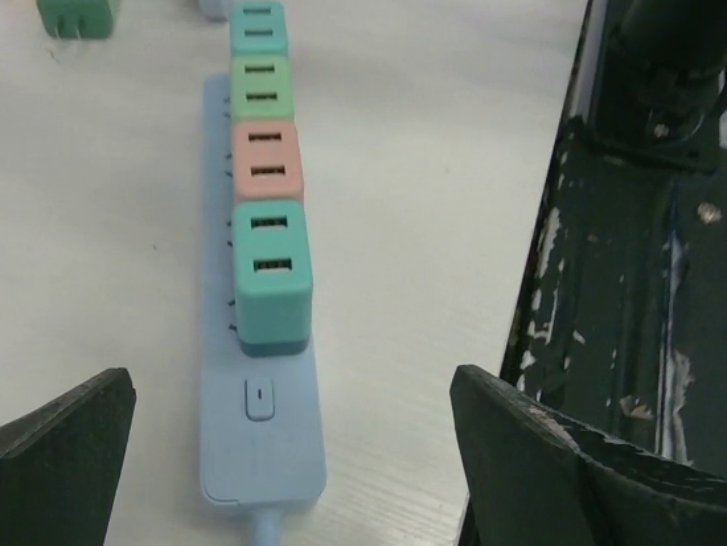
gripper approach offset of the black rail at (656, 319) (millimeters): 82
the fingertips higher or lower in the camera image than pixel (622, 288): lower
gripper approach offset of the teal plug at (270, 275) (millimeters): 45
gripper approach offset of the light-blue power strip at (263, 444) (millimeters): 10
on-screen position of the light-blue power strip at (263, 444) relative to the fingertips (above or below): below
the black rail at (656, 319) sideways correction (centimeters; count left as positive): -16.9
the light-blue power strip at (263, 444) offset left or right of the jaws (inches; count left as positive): 0.4
